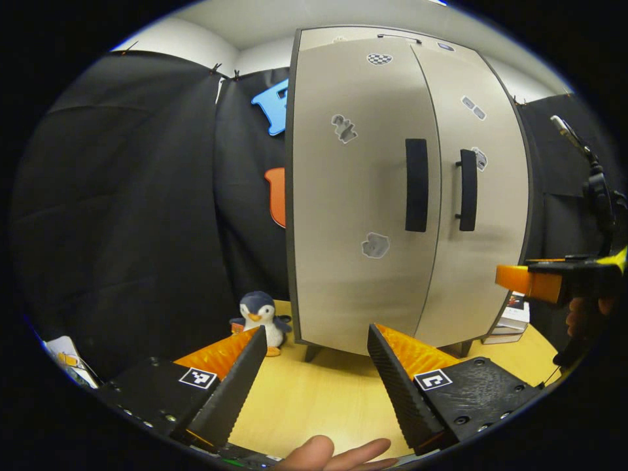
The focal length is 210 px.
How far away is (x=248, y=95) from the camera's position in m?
0.69

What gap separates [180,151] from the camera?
1.665 feet

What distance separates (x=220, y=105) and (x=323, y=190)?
729 mm

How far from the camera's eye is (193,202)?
1.853ft

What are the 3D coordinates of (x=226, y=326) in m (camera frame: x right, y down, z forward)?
(-0.314, 0.361, 0.625)

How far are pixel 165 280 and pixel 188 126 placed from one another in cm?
55.5

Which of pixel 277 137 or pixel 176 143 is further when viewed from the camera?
pixel 277 137

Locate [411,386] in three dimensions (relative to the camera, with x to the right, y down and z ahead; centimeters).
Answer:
(4.0, 7.2, 5.8)

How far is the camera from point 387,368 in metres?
0.09

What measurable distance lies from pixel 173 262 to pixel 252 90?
0.85m

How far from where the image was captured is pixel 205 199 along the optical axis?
0.60 metres

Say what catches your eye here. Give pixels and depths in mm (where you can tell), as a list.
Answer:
- toy penguin (260, 318): 475 mm
- shoe cabinet (405, 190)

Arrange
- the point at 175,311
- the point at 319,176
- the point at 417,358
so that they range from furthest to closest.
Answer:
the point at 175,311, the point at 319,176, the point at 417,358

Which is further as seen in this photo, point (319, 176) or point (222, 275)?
point (222, 275)

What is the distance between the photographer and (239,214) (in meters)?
0.73

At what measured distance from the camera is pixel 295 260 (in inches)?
15.05

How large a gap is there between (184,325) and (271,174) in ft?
2.23

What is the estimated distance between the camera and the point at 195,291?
1.798 ft
